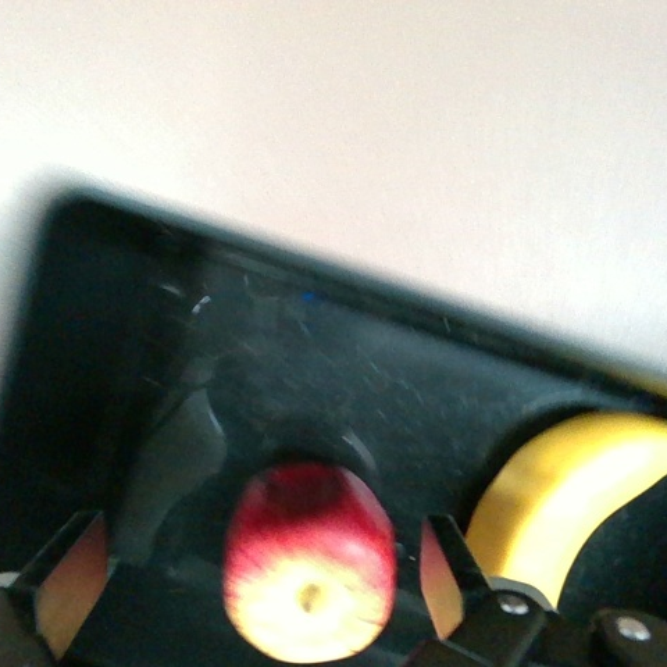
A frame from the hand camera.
How far is it, along the gripper's heading, from the fingertips to the apple at (310, 541)? 2.2cm
How long is a straight line from the fingertips to the banana at (594, 462)? 14.2cm
To center the gripper on the apple at (310, 541), go left or right? right
